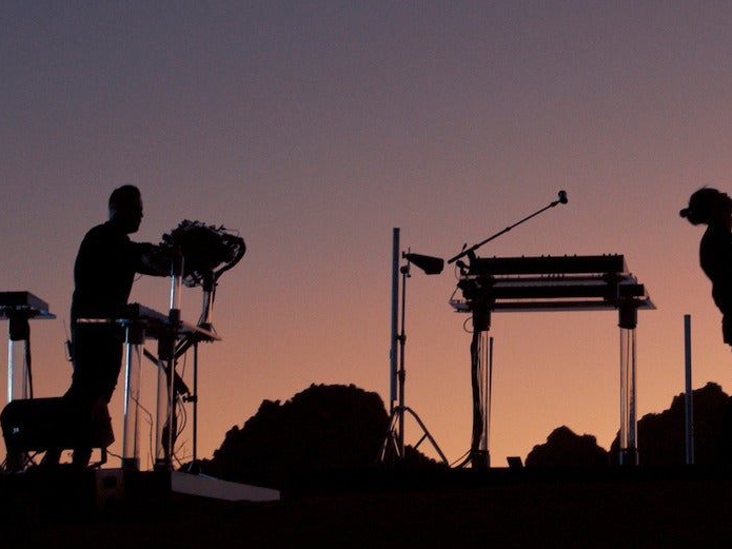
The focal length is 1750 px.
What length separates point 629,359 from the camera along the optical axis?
1476 cm

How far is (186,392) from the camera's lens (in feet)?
40.2

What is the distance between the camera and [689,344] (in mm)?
15330

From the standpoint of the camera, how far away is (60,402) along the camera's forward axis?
30.8 feet

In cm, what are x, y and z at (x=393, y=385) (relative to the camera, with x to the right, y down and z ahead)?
(23, 91, 1461)

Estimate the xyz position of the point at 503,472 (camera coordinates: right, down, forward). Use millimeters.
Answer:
(1044, 1491, 13273)

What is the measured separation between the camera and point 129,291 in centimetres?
993

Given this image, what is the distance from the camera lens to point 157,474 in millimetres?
9539

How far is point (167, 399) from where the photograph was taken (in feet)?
39.9

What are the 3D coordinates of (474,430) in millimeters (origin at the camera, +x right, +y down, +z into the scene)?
(923, 1318, 14915)

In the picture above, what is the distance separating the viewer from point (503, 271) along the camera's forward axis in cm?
1470

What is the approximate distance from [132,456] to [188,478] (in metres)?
0.64

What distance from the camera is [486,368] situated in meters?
15.0
